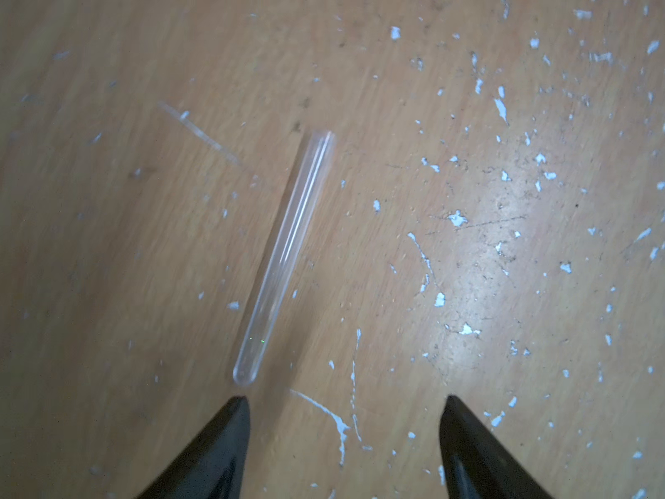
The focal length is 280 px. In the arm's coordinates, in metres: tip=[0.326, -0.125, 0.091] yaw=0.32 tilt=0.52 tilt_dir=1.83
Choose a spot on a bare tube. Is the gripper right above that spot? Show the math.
Bare tube: pixel (285, 259)
Going straight down, the gripper lands at: (335, 344)
Error right in the picture ≈ -0.032 m
Error up in the picture ≈ 0.051 m
Picture right, in the arm's axes = (cos(yaw), sin(yaw)) = (cos(0.32), sin(0.32)) = (0.949, 0.315)
Picture up, in the arm's axes = (-sin(yaw), cos(yaw)) = (-0.315, 0.949)
Move = error right · picture right + error up · picture up = -0.032 · (0.949, 0.315) + 0.051 · (-0.315, 0.949) = (-0.046, 0.038) m
New position = tip + move = (0.326, -0.125) + (-0.046, 0.038) = (0.280, -0.087) m
Length of the move = √((-0.046)² + 0.038²) = 0.060 m
Lined up (within 0.02 m)? 0.060 ≥ 0.02, so no
